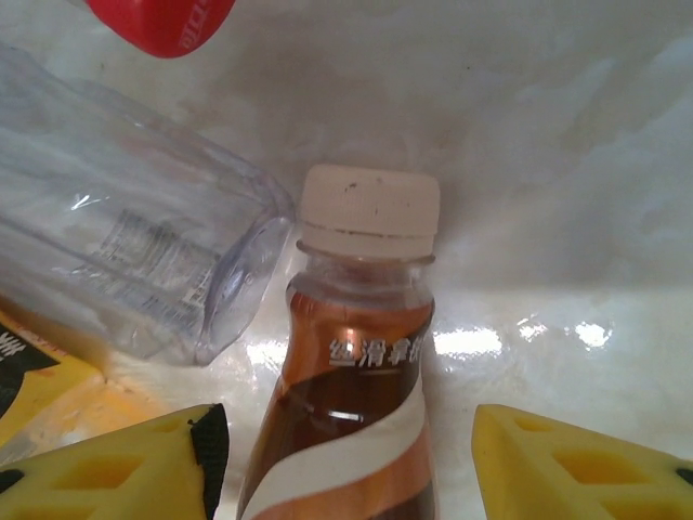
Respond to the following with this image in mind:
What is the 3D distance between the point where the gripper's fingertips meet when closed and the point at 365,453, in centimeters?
0.7

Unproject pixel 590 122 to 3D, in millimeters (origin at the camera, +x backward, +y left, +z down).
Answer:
(-101, -59, -34)

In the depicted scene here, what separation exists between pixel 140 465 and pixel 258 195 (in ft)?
0.258

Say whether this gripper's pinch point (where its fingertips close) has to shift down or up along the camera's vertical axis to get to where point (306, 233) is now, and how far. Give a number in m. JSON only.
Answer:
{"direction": "up", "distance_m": 0.042}

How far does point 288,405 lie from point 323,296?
29mm

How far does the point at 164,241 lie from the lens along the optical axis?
0.137 meters

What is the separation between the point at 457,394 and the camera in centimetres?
13.4

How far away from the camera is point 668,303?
0.367 ft

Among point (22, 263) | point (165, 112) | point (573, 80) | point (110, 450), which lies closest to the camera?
point (110, 450)

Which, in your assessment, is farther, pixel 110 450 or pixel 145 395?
pixel 145 395

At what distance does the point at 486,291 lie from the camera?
121 millimetres

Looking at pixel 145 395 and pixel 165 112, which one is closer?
pixel 165 112

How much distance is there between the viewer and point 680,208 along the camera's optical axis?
0.340 ft

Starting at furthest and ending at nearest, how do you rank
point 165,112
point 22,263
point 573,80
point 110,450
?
1. point 22,263
2. point 165,112
3. point 573,80
4. point 110,450

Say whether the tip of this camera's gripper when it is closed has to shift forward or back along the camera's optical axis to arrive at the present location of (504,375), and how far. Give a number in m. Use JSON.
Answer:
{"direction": "forward", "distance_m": 0.035}

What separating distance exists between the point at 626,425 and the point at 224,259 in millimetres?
132

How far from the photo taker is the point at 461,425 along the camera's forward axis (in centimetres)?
13.8

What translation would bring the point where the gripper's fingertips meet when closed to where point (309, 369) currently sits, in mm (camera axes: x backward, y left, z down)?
(-4, 9, -11)

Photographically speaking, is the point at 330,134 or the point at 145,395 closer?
the point at 330,134

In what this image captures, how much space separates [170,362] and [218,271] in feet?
0.144

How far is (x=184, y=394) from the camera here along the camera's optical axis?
15.8 centimetres

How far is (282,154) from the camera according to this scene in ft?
0.392

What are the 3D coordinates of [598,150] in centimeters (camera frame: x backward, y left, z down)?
(-10.3, -6.1, -2.8)

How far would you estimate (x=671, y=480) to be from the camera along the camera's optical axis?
0.198 ft

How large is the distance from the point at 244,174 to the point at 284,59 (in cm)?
3.3

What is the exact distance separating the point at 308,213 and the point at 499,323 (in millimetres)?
67

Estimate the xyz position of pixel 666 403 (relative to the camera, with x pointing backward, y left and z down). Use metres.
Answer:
(-0.121, -0.092, 0.040)
